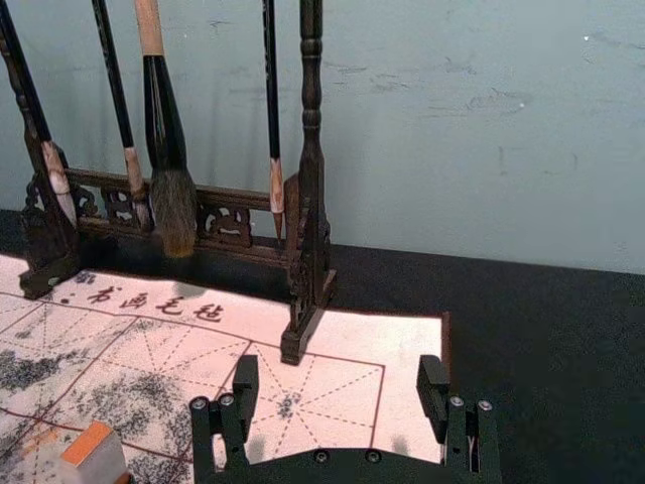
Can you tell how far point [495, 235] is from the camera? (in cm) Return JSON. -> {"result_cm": 39.2}
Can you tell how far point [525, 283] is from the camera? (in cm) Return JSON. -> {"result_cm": 36.0}
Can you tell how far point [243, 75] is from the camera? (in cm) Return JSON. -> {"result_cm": 38.4}
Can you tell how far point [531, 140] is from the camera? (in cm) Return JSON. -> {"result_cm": 34.8}
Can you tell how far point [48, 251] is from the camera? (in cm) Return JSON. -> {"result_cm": 35.8}
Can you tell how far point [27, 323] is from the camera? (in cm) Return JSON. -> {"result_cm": 32.5}
